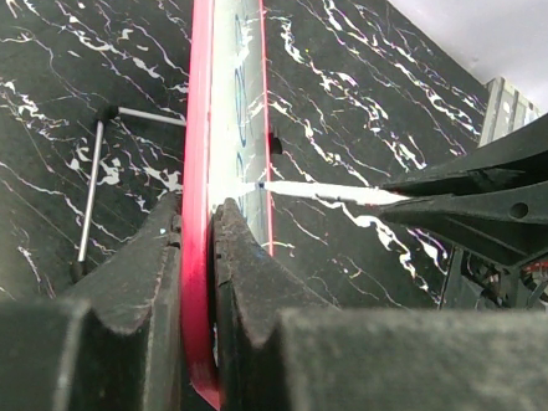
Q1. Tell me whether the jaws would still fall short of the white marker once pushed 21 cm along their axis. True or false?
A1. False.

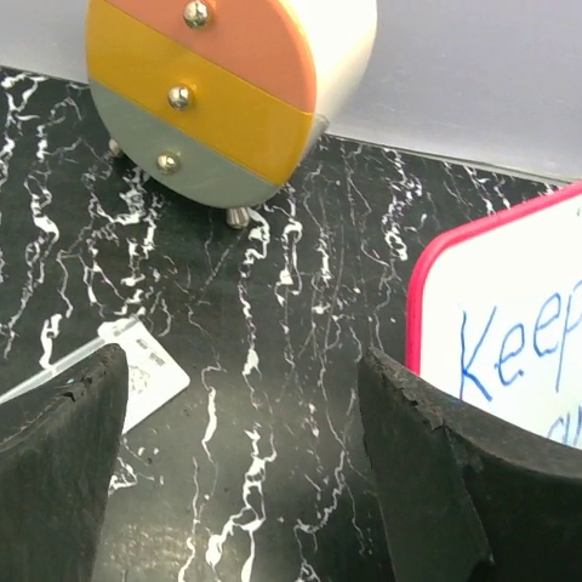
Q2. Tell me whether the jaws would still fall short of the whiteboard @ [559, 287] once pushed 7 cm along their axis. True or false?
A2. True.

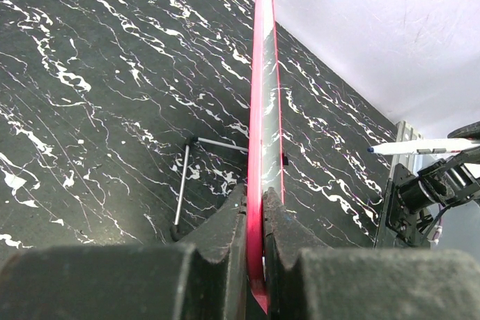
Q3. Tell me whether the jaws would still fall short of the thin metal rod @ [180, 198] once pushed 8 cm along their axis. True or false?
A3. True.

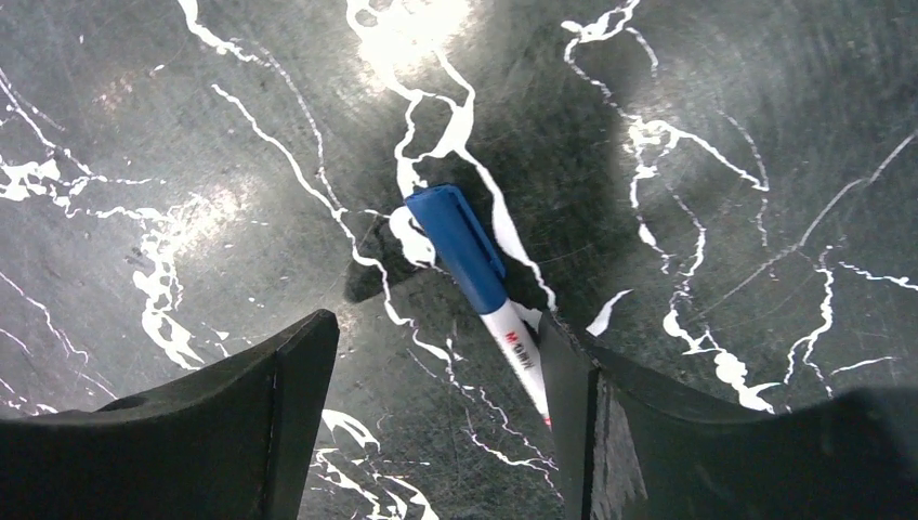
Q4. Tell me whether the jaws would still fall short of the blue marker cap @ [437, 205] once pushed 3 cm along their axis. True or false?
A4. False.

